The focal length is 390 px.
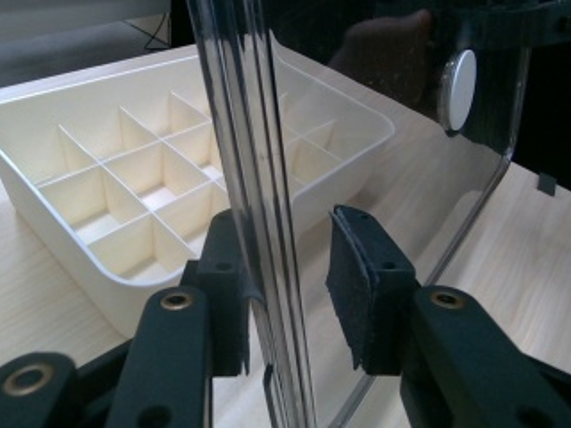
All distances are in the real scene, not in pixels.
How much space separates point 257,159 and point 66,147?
291 millimetres

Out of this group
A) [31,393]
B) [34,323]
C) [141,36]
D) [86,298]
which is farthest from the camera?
[141,36]

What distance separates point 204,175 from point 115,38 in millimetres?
2155

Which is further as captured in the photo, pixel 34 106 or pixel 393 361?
pixel 34 106

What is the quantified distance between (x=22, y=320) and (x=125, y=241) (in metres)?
0.08

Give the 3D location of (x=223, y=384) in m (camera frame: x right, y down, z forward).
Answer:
(-0.039, 0.106, 0.238)

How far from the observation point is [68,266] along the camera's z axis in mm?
247

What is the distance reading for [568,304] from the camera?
371 millimetres

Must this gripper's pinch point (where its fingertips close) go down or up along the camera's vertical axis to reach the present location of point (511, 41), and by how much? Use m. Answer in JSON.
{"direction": "up", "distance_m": 0.118}

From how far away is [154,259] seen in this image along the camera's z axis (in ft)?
0.92

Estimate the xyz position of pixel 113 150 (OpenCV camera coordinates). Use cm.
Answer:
(-16.2, -6.0, 34.9)

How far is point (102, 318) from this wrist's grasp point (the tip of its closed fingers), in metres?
0.19

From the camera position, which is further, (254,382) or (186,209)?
(186,209)

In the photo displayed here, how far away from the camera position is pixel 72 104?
298 mm

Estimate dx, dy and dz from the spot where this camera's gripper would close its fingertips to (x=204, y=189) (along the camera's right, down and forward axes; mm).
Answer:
(-62, -25, 175)

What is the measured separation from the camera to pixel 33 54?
172.3 cm

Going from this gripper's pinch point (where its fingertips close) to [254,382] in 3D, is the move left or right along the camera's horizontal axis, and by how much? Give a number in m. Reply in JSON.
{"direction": "left", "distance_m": 0.021}

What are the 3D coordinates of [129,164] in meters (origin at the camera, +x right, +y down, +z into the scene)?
(-0.126, -0.039, 0.300)

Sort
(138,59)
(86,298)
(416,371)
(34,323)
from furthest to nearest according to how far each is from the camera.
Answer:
(138,59) → (86,298) → (34,323) → (416,371)

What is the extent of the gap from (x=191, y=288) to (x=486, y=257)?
0.38 m

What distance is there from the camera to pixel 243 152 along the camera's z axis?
0.07 meters

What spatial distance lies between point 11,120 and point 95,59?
1.86 meters

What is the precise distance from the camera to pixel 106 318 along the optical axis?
0.24 meters

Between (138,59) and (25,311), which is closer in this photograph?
(25,311)

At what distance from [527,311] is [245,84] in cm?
37.2

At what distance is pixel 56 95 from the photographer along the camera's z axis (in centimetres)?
28.3

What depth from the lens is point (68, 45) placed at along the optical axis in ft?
6.11
